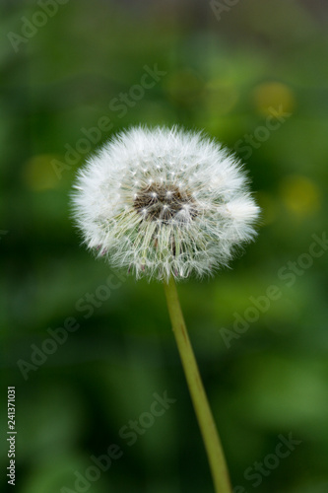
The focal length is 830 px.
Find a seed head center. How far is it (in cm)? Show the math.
Location: (164, 202)
Edge pixels: (134, 200), (195, 205)
Span in the image = √((195 - 134)² + (205 - 200)²) = 61 px
True span ≈ 1.5 cm
Depth = focal length · true span / span in the image = 830 · 1.5 / 61 = 20.4 cm
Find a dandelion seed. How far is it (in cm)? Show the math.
Location: (164, 204)
Edge pixels: (75, 192), (256, 216)
Span in the image = √((256 - 75)² + (216 - 192)²) = 183 px
True span ≈ 4.5 cm
Depth = focal length · true span / span in the image = 830 · 4.5 / 183 = 20.4 cm
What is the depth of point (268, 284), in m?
0.30
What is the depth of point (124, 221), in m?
0.20
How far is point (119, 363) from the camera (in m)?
0.28
